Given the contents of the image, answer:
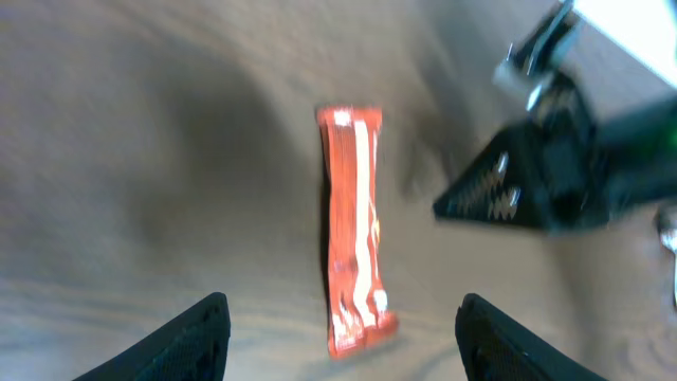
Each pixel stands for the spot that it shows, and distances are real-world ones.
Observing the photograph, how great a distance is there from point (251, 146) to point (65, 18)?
130 mm

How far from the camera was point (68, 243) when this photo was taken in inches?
7.02

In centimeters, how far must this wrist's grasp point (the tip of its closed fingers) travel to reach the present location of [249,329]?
14.0

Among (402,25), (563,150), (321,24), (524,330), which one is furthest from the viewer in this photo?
(402,25)

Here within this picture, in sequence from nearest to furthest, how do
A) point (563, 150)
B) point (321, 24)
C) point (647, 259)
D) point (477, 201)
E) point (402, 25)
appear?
point (563, 150), point (477, 201), point (321, 24), point (402, 25), point (647, 259)

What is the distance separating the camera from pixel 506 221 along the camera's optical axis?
196mm

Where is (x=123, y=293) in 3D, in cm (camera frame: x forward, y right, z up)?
(18.5, -11.9, -5.6)

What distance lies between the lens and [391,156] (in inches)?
11.90

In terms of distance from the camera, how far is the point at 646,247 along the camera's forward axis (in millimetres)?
507

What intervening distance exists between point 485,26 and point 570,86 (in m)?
0.253

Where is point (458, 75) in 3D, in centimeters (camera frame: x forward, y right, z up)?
(37.6, 12.9, 12.6)

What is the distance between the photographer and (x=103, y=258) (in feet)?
0.604

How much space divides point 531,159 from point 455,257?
0.150m

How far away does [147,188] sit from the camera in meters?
0.203

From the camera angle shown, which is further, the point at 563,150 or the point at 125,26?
the point at 125,26

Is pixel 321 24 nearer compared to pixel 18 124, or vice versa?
pixel 18 124

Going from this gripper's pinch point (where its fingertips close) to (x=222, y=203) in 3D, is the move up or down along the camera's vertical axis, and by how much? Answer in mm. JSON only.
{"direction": "up", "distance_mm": 25}

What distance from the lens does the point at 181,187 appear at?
21.2 cm

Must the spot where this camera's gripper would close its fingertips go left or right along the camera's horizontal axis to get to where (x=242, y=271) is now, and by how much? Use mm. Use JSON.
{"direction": "left", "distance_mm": 62}

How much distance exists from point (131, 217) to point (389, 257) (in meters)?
0.182

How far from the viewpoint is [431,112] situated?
0.341m

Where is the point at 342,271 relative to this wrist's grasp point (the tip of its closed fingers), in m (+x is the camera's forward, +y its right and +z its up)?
(0.156, 0.002, -0.025)

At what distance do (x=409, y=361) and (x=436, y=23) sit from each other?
0.340 metres

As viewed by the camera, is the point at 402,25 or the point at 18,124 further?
the point at 402,25

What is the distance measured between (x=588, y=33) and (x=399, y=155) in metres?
0.530

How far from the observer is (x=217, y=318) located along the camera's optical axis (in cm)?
8.9

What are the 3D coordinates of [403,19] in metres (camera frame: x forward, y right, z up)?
(0.354, 0.064, 0.177)
